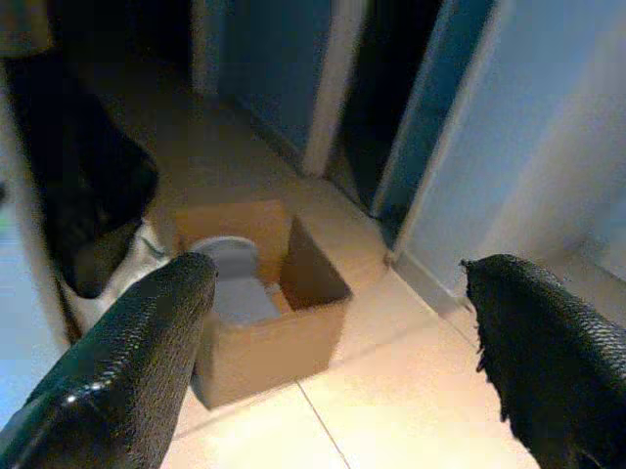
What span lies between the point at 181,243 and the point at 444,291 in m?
0.75

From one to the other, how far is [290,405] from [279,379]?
0.06m

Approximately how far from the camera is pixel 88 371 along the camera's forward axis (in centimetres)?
5.5

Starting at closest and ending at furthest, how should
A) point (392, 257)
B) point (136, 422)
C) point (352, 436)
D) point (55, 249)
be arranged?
1. point (136, 422)
2. point (55, 249)
3. point (352, 436)
4. point (392, 257)

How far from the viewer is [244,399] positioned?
894 mm

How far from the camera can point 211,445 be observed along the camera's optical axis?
2.666 ft

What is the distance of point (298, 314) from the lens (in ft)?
2.61

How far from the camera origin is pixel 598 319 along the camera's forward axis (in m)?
0.07

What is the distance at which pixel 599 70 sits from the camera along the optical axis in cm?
82.9

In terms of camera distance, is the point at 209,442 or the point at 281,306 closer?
the point at 209,442

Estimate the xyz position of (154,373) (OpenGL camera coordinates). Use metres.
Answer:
(-0.025, -0.023, -0.063)

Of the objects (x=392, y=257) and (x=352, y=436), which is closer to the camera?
(x=352, y=436)

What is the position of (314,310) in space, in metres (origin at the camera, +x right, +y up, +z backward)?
(0.003, -0.162, -0.803)

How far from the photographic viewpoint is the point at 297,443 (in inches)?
33.09

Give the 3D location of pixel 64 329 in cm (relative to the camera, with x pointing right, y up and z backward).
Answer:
(-41.2, -16.5, -65.4)

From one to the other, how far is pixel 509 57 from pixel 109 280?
3.109 ft

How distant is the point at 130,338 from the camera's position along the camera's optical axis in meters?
0.06

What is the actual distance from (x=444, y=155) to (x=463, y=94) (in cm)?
16.4

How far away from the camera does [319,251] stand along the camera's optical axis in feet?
3.05

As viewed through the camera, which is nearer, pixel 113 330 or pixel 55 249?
pixel 113 330

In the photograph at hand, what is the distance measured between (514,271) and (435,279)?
115.8 cm

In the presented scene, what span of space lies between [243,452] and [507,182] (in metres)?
0.85

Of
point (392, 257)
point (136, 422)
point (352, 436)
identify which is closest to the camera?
point (136, 422)
